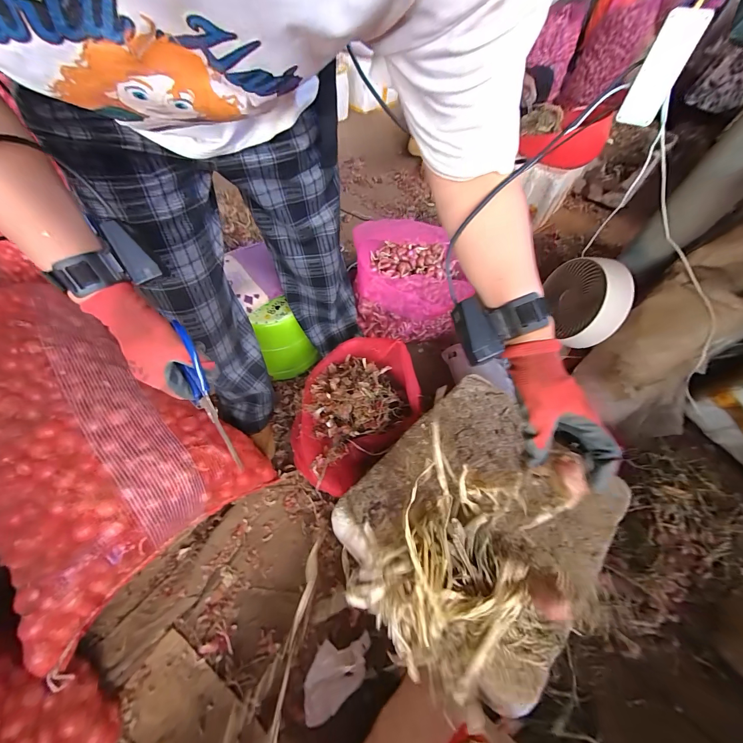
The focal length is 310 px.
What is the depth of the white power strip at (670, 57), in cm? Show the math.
Edge pixels: (698, 2), (630, 124)
Physical size ≈ 31.2 cm
Apparent size = √((698 - 630)² + (124 - 2)²) = 140 px
Distance = focal length · physical size / apparent size = 310 · 31.2 / 140 = 69.1 cm
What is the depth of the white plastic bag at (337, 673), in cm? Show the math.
Edge pixels: (365, 631), (325, 722)
Physical size ≈ 21.0 cm
Apparent size = √((365 - 325)² + (722 - 631)²) = 99 px
Distance = focal length · physical size / apparent size = 310 · 21.0 / 99 = 65.8 cm
